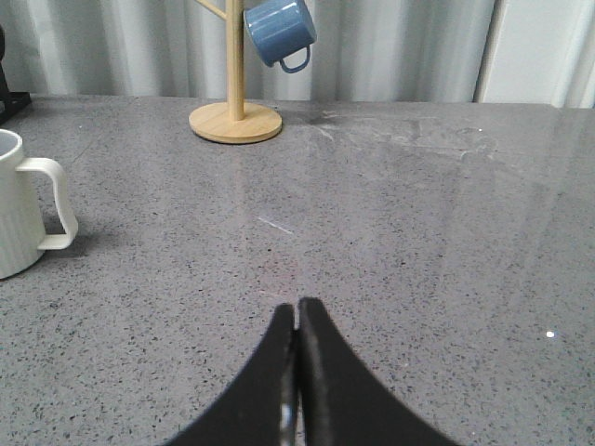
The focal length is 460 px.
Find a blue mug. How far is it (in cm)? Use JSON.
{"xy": [280, 25], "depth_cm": 52.7}
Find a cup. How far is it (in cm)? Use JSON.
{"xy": [25, 241], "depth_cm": 35.2}
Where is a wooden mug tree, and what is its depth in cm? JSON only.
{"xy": [234, 121], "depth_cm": 61.7}
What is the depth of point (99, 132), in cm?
60.4
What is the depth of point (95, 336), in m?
0.307
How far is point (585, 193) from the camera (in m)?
0.498
